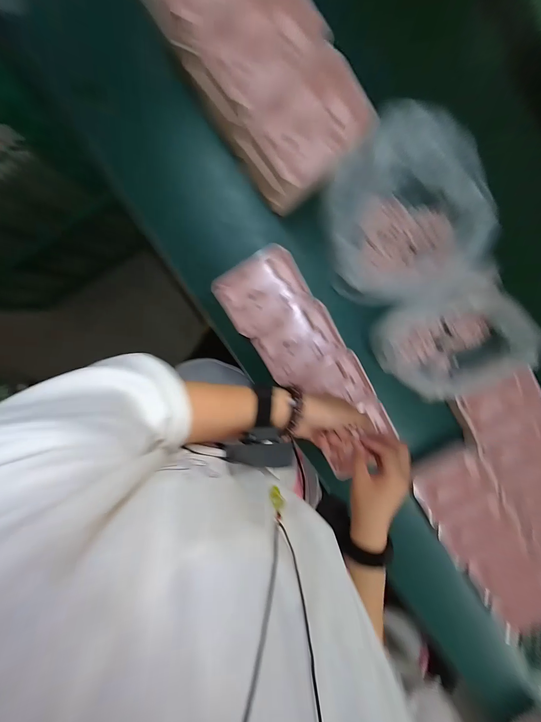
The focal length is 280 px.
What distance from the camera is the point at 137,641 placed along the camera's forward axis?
0.373ft

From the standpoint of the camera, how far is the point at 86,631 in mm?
102

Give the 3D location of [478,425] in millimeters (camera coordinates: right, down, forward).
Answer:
(364, 113, 494)

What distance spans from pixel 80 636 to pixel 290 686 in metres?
0.127

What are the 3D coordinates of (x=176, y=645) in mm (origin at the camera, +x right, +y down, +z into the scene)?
(-41, 123, 122)

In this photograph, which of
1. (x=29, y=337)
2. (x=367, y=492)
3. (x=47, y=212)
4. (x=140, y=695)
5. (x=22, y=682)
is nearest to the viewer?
(x=22, y=682)

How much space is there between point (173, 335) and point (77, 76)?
0.962 metres

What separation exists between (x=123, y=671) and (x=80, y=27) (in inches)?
26.12

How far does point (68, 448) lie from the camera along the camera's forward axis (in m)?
0.153

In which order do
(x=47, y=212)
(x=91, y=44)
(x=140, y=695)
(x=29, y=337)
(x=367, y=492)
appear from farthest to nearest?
(x=29, y=337) > (x=47, y=212) > (x=91, y=44) > (x=367, y=492) > (x=140, y=695)

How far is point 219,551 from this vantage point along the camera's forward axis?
169 mm

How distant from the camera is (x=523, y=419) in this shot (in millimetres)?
488

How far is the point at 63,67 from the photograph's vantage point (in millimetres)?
388

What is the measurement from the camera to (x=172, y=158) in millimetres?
523

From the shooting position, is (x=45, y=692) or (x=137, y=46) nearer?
(x=45, y=692)

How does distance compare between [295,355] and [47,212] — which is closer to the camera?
[295,355]

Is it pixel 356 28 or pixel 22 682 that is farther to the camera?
pixel 356 28

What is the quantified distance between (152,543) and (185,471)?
63 mm

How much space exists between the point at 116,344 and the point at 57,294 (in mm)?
283

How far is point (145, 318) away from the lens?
1.244 meters

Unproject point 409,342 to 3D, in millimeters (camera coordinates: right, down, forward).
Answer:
(234, -31, 474)

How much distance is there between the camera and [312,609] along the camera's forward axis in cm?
20.6

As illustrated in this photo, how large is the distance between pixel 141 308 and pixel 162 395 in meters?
1.088
